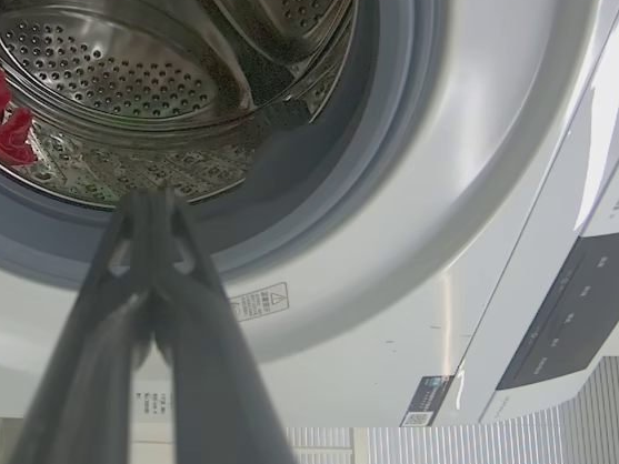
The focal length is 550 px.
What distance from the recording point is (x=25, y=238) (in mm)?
354

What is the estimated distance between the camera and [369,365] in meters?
0.443

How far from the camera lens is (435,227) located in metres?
0.387

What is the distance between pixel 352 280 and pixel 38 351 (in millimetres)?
241

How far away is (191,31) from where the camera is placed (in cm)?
66.0

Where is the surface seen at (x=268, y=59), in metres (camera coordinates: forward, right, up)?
(0.686, -0.050, 0.216)

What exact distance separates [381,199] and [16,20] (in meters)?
0.528

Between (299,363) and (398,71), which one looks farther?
(299,363)

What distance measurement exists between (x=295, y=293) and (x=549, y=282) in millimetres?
168

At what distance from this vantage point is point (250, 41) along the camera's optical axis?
0.670 metres

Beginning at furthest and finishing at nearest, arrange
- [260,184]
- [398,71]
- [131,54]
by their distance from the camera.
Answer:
[131,54] > [260,184] > [398,71]

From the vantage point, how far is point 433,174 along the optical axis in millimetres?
365

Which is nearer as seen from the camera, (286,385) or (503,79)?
(503,79)

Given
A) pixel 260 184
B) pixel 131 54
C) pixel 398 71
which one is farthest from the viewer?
pixel 131 54

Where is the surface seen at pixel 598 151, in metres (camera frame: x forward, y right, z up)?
(0.359, 0.160, 0.048)

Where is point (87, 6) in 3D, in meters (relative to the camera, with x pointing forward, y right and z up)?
(0.615, -0.267, 0.278)

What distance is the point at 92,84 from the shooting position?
2.228ft

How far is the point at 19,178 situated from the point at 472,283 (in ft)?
1.108

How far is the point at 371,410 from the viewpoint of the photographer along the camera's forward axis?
479 millimetres

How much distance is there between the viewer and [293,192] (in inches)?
14.88

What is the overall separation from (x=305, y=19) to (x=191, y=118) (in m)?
0.209

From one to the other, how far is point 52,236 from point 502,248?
30.1cm
